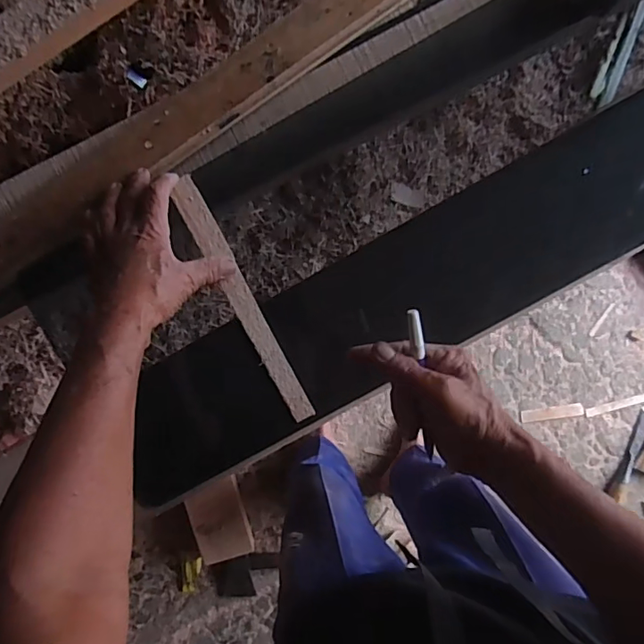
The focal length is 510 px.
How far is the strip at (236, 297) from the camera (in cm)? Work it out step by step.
Edges: (178, 182), (308, 418)
Physical size ≈ 27.0 cm
Apparent size = √((308 − 178)² + (418 − 182)²) = 269 px
Distance = focal length × physical size / apparent size = 510 × 27.0 / 269 = 51.2 cm
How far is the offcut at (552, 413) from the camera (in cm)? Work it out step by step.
Edges: (520, 418), (584, 409)
Physical size ≈ 15.8 cm
Apparent size = √((584 − 520)² + (418 − 409)²) = 65 px
Distance = focal length × physical size / apparent size = 510 × 15.8 / 65 = 124.0 cm
